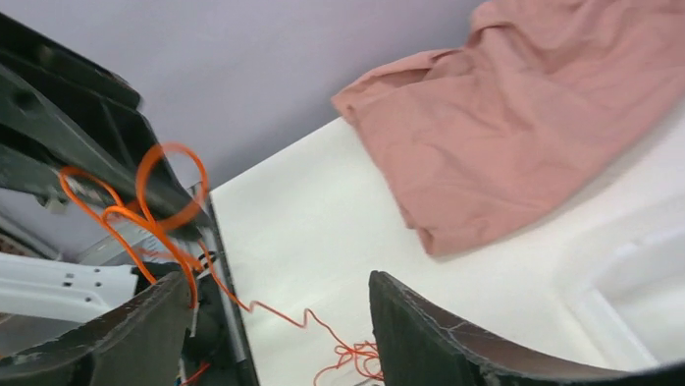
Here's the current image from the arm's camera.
Operator: After going 56 mm forward, am I still short of the translucent white plastic bin seen at x=628, y=269? Answer yes or no.
Robot: yes
Operator: In which direction and by how much should the end effector translate sideways to align with the translucent white plastic bin seen at x=628, y=269? Roughly is fine.
Robot: right by 299 mm
